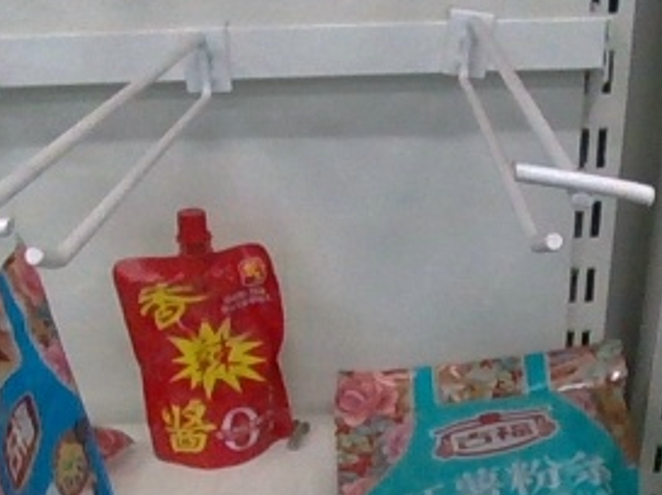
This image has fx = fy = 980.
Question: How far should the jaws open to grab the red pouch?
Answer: Something like 3.7in.

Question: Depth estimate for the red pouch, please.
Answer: Approximately 23.8in.

